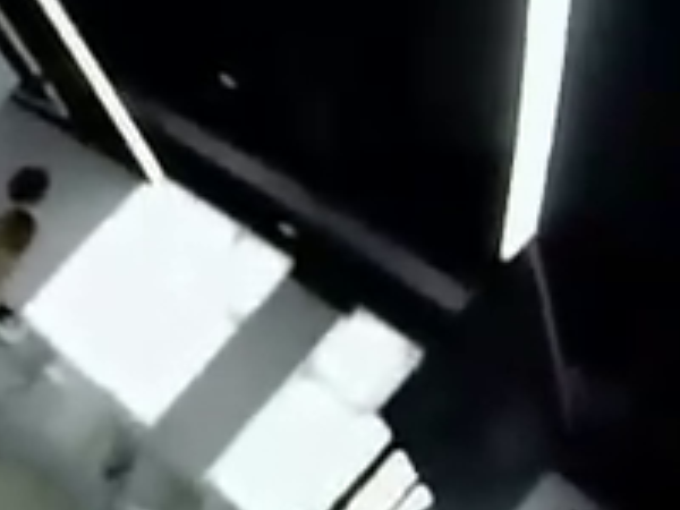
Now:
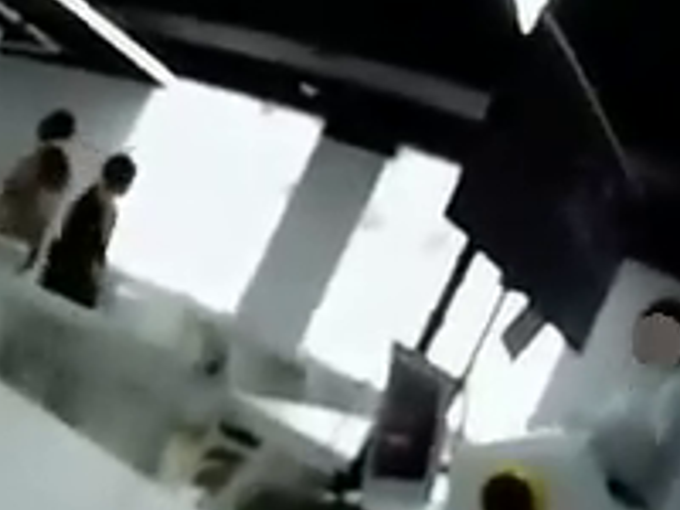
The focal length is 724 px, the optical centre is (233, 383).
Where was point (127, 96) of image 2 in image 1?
[112, 181]
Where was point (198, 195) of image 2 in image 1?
[149, 297]
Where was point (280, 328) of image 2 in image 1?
[192, 451]
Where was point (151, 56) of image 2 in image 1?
[148, 149]
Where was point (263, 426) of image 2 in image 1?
out of view
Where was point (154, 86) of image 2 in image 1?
[141, 180]
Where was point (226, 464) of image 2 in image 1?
out of view
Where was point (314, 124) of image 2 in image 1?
[281, 262]
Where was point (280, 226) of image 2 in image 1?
[220, 352]
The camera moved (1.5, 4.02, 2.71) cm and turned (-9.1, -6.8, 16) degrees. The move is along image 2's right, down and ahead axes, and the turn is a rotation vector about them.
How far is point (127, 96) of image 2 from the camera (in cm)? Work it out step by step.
In image 1: (112, 181)
Lens distortion: too large to triangulate
Estimated depth ≈ 528.6 cm
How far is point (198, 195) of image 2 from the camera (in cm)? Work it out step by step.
In image 1: (149, 297)
Lens distortion: small
With the camera's turn undone = (149, 297) rotated by (9.1, 6.8, -16) degrees = (196, 195)
Disparity in x = 196 - 198 = -2 px, too small to triangulate
Estimated depth ≈ 530.7 cm
